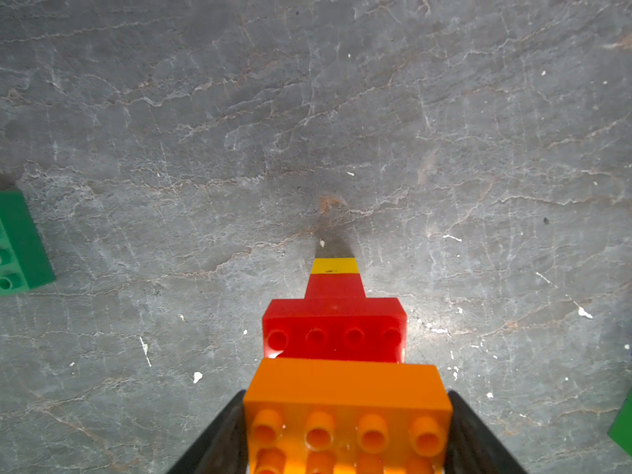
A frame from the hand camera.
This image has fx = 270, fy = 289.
What do the fingertips have to move, sideways, up/down and forward/back, to reach the wide red brick near (334,320) (millimeters)? Roughly is fine.

left 6 mm, then up 6 mm, then forward 31 mm

What translation of the gripper, in its own frame, lands the fingertips on the orange brick near (348,387) (millimeters)? Roughly is fine.

right 0 mm, then up 14 mm, then back 6 mm

